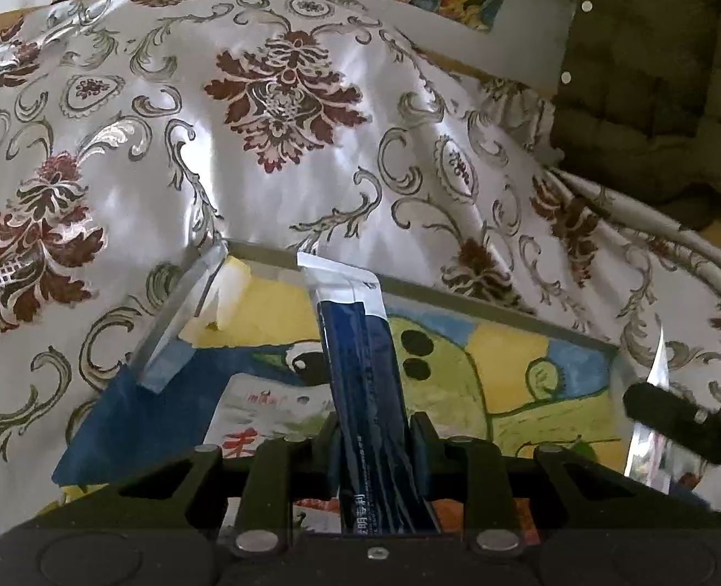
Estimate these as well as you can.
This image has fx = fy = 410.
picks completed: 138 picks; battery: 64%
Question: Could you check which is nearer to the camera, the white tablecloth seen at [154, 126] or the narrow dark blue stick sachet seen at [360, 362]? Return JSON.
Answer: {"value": "narrow dark blue stick sachet"}

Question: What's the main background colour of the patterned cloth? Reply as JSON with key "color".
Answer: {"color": "white"}

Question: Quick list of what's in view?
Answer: Gripper, narrow sachet, painted tray or box, packet with red print, patterned cloth, dark quilted fabric

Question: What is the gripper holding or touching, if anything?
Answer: It looks to have a narrow dark blue sachet with a white end between its jaws.

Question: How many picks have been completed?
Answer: 138 picks have been completed.

